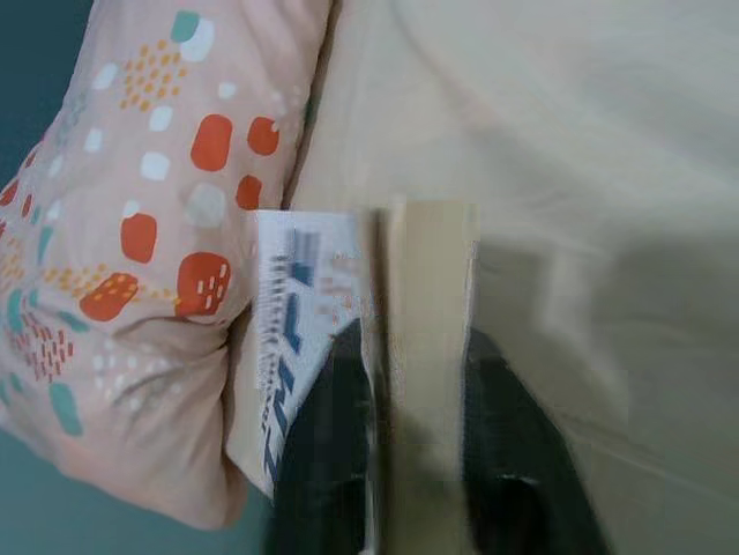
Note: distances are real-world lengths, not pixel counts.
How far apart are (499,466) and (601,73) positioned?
129 mm

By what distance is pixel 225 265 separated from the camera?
0.32 metres

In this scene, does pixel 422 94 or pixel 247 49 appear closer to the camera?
pixel 422 94

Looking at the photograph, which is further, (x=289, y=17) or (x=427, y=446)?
(x=289, y=17)

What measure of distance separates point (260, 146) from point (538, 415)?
0.29m

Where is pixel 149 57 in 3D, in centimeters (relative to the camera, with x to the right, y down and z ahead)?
(-14.8, -14.7, 31.8)

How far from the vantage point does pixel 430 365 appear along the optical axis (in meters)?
0.08

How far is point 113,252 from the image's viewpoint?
0.29m

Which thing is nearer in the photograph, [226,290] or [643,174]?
[643,174]

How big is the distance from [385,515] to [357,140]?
0.685ft

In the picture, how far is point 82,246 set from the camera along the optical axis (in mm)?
290

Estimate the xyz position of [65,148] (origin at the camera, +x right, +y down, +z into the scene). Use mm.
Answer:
(-205, -86, 318)

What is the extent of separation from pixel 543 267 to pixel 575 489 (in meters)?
0.09

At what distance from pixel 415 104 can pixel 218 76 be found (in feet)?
0.54

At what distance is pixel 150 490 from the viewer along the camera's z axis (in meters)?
0.30

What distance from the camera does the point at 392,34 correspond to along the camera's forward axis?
24.3 centimetres

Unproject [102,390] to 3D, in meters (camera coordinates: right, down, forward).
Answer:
(-0.160, 0.068, 0.283)

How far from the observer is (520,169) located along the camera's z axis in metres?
0.16

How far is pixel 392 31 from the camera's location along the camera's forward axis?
0.797 feet

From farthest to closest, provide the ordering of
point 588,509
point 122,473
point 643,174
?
1. point 122,473
2. point 643,174
3. point 588,509

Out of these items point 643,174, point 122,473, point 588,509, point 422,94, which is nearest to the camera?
point 588,509

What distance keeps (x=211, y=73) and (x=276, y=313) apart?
0.20 metres

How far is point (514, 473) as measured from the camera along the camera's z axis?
0.227ft
